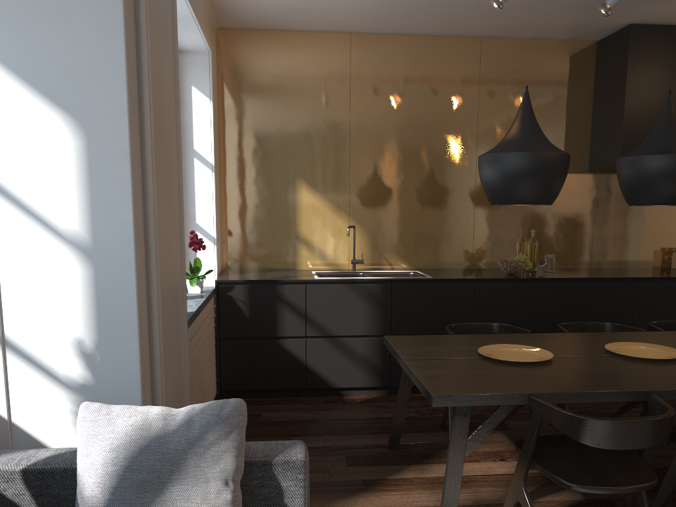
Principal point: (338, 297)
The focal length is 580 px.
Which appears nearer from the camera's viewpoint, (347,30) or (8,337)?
(8,337)

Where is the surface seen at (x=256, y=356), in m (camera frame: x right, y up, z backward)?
(-0.60, -0.43, -4.26)

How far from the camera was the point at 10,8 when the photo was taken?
1.84m

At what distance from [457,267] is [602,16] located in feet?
7.03

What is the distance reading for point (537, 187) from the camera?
2.57 metres

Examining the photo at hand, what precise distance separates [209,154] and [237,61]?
3.01 feet

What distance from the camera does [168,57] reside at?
2.61 m

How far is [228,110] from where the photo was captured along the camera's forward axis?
4658mm

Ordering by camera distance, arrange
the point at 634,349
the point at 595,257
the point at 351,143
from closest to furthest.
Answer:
the point at 634,349 < the point at 351,143 < the point at 595,257

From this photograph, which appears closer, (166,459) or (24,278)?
(166,459)

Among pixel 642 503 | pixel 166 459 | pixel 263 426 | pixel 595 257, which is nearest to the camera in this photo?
pixel 166 459

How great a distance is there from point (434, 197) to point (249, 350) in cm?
202

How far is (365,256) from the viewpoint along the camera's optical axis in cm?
494

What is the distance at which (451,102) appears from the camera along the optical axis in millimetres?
4817

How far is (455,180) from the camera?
16.1 ft

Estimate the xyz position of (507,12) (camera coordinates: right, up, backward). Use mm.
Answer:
(1211, 2039, -4174)

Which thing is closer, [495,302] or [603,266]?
[495,302]

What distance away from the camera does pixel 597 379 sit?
248cm

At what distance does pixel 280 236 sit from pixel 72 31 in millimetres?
3020

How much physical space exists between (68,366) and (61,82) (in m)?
0.94

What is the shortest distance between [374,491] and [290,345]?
5.21 feet

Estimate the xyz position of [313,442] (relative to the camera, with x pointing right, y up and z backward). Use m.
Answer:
(-0.15, -0.87, -3.51)

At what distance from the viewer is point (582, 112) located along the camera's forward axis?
4.93 metres
